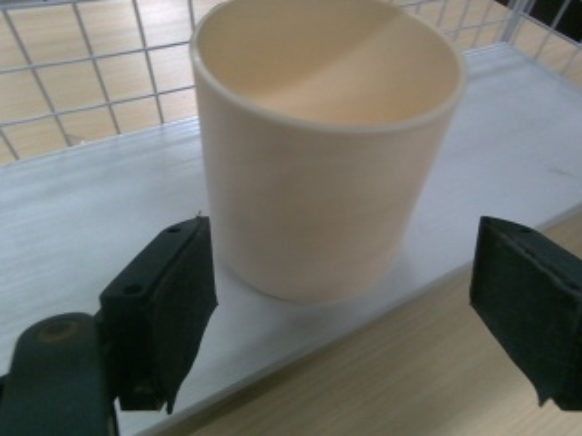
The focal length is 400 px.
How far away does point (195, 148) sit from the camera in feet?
0.715

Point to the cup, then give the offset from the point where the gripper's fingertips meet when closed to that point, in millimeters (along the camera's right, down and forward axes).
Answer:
(319, 153), offset (-6, -24, -14)

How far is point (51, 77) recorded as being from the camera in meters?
0.278

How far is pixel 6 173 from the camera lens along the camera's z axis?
19.9cm

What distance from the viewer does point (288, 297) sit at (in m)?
0.159

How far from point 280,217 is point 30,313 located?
0.360 feet

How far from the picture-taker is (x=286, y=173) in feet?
0.349

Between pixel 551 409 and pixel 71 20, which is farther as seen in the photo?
pixel 71 20

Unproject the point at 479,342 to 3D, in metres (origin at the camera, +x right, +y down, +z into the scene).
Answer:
(0.085, 0.056, 0.174)

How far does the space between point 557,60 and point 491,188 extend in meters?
0.217

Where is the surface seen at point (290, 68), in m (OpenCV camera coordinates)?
(0.000, -0.059, 0.155)

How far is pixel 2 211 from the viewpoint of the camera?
18.5 cm

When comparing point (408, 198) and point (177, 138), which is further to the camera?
point (177, 138)

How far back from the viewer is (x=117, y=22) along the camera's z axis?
1.088 feet

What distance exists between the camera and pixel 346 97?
161mm

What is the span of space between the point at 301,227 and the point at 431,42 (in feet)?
0.246

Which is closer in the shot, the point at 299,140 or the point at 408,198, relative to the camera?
the point at 299,140

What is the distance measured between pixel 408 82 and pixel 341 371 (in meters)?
0.117
